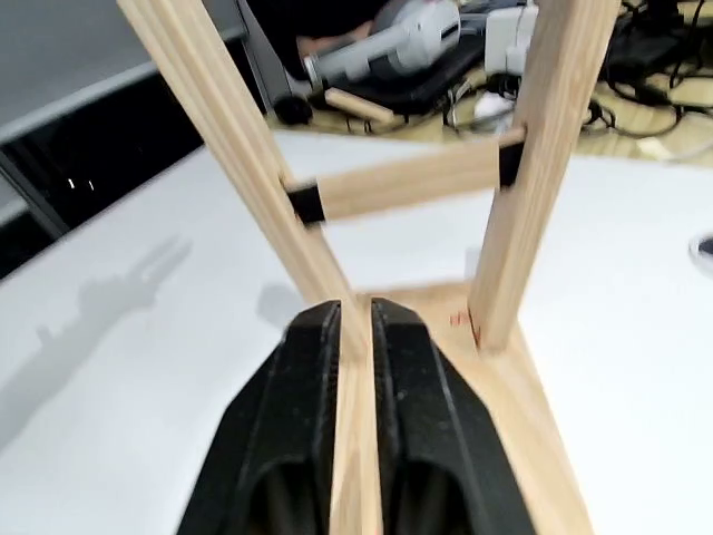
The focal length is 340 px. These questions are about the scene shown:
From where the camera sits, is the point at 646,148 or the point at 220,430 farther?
the point at 646,148

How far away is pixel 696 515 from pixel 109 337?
0.45m

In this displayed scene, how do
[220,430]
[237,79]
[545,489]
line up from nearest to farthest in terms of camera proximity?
[220,430], [237,79], [545,489]

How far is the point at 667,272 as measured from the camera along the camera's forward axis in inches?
10.26

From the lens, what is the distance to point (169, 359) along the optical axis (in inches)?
11.77

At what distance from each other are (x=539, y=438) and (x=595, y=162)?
1.108ft

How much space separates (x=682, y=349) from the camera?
0.22 meters

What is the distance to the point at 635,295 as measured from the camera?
0.25 meters

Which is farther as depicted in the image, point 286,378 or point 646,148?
point 646,148

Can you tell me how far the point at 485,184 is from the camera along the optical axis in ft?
0.54

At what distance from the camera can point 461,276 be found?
0.986 feet

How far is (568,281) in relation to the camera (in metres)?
0.27

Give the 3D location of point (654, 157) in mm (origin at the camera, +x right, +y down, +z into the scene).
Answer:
(336, -146, 379)

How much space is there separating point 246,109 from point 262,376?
0.13 m

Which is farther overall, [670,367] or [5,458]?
[5,458]

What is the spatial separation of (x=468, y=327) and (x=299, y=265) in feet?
0.45

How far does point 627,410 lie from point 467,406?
202 millimetres

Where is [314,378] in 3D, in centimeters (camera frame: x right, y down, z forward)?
(-0.8, 1.8, 6.6)

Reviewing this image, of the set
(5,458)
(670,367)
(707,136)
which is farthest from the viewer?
(707,136)

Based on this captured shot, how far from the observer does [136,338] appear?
1.070ft

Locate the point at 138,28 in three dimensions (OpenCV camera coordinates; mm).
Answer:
(-76, -90, 116)

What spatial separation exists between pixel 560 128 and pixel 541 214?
4.0 cm

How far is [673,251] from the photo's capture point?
274mm
